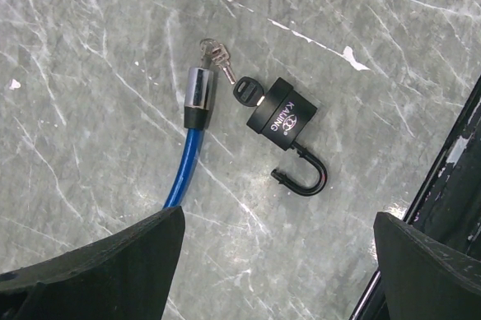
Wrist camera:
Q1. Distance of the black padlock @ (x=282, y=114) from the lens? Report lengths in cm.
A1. around 34.0 cm

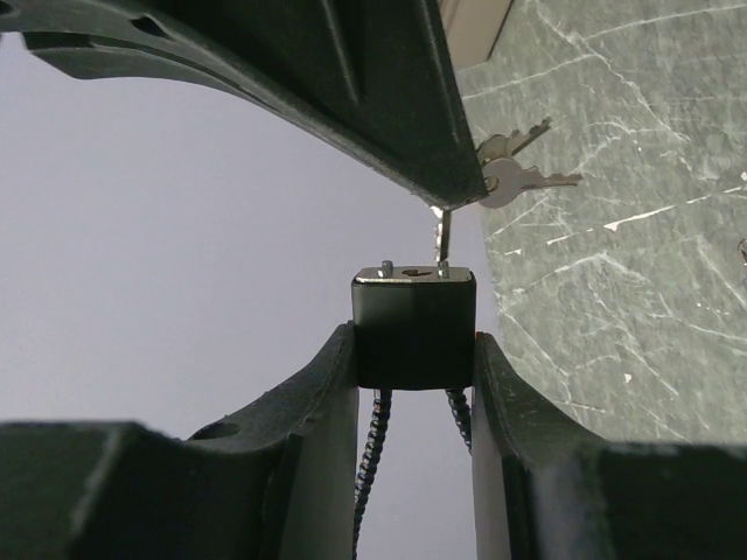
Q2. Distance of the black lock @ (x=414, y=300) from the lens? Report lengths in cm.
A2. around 13.3 cm

